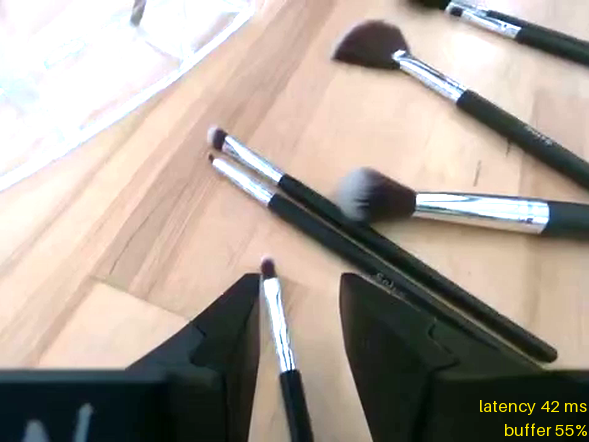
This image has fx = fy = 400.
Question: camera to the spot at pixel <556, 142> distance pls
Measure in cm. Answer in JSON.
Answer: {"answer_cm": 17.7}

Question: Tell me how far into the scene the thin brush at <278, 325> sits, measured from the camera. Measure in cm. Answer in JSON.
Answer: {"answer_cm": 12.5}

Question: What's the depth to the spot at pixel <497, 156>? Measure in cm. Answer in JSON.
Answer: {"answer_cm": 17.1}

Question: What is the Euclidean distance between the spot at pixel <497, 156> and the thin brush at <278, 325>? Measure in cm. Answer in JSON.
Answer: {"answer_cm": 11.7}

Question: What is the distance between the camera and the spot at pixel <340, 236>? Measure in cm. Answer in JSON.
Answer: {"answer_cm": 14.1}

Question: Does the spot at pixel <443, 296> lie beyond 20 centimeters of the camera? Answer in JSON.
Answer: {"answer": false}

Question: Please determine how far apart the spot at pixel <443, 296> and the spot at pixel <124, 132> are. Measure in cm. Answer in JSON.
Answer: {"answer_cm": 14.3}

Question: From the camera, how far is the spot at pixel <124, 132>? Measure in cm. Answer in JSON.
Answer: {"answer_cm": 16.9}

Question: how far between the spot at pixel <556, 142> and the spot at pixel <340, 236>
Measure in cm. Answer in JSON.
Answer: {"answer_cm": 10.9}

